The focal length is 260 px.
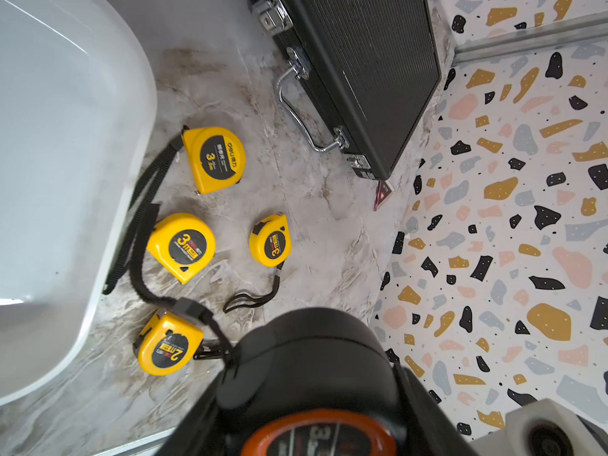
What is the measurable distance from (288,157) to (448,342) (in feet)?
1.700

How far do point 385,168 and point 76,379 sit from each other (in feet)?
1.387

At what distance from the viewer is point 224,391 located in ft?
0.247

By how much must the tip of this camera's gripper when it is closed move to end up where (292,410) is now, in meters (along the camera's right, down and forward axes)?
(-0.008, -0.008, -0.027)

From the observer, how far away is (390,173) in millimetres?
390

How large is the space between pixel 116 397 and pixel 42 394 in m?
0.061

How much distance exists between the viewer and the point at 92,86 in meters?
0.208

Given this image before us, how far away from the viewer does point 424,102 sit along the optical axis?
1.331 feet

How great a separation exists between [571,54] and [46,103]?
2.538 feet

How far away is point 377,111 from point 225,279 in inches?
11.08

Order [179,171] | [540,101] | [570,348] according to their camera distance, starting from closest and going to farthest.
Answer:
[179,171], [570,348], [540,101]

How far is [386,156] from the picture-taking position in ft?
1.222

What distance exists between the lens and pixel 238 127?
28.9cm

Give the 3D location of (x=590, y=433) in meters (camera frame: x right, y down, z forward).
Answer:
(0.142, 0.095, 0.116)

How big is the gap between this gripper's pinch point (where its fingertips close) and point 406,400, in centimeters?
3.3

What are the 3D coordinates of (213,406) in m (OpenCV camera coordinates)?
(-0.025, 0.047, 0.072)

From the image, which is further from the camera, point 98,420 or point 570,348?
point 570,348

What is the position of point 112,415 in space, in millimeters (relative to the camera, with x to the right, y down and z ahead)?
(-203, 188, 276)

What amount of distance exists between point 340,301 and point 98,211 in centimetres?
39.8

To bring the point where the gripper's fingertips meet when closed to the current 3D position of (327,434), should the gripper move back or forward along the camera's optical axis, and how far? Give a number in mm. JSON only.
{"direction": "back", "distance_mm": 24}

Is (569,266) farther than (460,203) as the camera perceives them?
No

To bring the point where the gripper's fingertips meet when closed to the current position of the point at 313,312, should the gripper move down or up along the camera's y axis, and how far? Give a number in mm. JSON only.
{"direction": "up", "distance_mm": 26}

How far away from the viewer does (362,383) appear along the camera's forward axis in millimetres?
70

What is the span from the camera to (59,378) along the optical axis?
0.783 ft

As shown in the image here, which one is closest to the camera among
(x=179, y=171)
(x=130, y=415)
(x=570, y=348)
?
(x=179, y=171)

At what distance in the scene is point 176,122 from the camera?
251 millimetres
